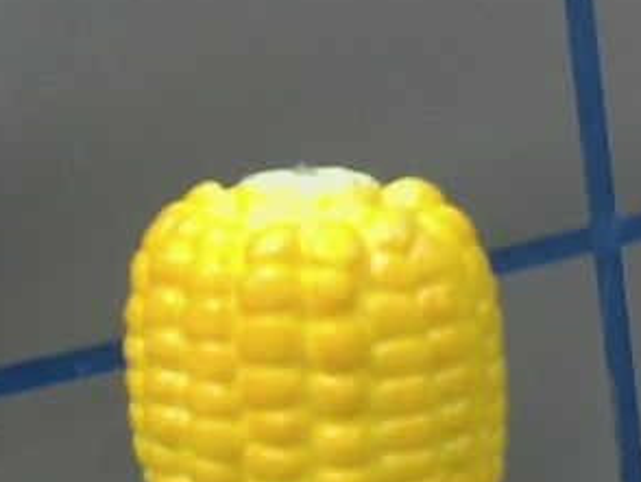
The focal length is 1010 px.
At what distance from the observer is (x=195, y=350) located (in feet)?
0.38

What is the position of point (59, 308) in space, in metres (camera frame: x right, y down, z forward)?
(-0.082, 0.021, 0.313)

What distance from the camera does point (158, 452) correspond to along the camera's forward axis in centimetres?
12.4

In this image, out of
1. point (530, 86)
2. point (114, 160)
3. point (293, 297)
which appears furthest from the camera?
point (530, 86)

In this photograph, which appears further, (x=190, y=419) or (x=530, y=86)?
(x=530, y=86)

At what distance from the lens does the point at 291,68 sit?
12.40 inches

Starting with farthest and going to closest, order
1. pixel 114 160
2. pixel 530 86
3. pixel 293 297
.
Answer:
pixel 530 86 → pixel 114 160 → pixel 293 297

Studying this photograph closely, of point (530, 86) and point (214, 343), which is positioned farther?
point (530, 86)

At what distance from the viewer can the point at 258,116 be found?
0.32 m

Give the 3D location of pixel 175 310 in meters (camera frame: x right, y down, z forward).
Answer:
(-0.017, 0.008, 0.117)

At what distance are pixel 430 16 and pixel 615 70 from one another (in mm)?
67

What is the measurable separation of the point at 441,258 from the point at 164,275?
3.2cm

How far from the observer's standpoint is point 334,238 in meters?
0.11

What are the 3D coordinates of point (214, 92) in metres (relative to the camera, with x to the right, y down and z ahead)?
(-0.033, -0.046, 0.311)

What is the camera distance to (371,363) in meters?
0.11

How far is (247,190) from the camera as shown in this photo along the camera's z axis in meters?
0.12

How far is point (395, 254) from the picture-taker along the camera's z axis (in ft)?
0.37

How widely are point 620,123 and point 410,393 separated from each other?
253mm

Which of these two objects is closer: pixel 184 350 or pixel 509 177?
pixel 184 350

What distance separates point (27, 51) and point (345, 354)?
21.5 cm

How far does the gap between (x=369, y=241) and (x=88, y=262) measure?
8.40 inches

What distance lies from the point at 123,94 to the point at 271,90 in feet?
0.15

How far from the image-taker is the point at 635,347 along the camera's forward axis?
1.195 ft
